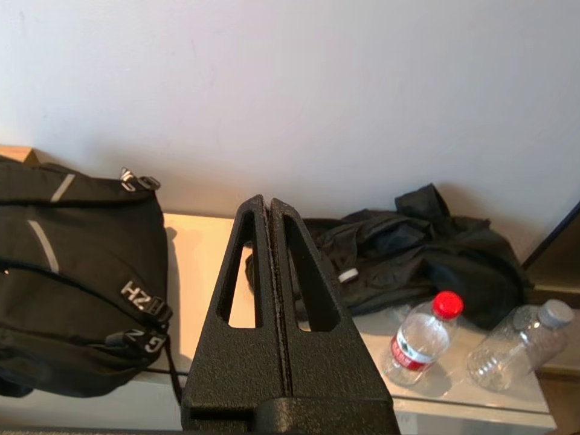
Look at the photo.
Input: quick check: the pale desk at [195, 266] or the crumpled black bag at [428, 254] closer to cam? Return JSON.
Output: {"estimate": "crumpled black bag"}
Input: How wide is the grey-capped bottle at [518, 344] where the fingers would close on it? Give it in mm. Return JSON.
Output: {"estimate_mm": 81}
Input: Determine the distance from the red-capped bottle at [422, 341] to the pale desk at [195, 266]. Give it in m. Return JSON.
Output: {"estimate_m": 0.411}
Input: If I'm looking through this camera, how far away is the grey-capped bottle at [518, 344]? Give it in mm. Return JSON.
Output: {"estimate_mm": 540}
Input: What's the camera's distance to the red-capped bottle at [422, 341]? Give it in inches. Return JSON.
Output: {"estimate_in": 20.7}
